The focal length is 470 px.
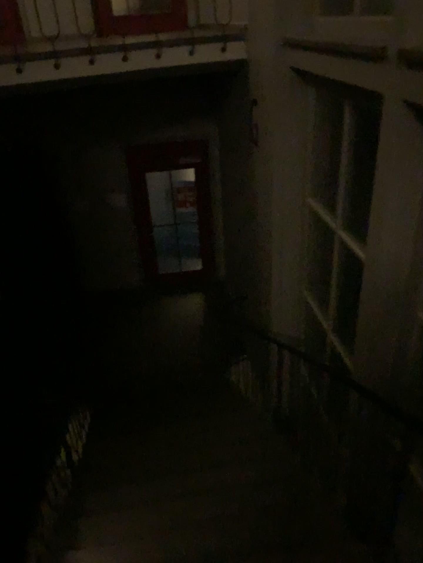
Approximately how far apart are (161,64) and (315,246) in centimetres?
212

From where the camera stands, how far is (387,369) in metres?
2.49

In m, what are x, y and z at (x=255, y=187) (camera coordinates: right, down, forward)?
(0.42, -0.83, 4.37)

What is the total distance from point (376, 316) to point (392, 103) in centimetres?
106

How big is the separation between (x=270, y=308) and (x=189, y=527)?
2.48 m

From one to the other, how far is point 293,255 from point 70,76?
2.41 m

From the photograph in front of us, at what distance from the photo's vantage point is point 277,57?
3.22m

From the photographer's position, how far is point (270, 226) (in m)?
4.22

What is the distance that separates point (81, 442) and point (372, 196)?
316cm

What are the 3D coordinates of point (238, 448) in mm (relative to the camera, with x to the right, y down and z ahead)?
(204, 1294, 3488)

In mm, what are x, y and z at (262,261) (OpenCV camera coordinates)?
(509, -135, 4617)

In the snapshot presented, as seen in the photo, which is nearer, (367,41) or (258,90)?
(367,41)

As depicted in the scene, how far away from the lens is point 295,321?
432 centimetres

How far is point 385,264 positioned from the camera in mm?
2256

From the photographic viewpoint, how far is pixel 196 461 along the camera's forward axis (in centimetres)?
335

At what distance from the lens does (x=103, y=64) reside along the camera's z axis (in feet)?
12.9

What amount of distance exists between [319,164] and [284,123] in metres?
0.42

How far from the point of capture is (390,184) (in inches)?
80.4

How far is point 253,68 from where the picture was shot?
149 inches
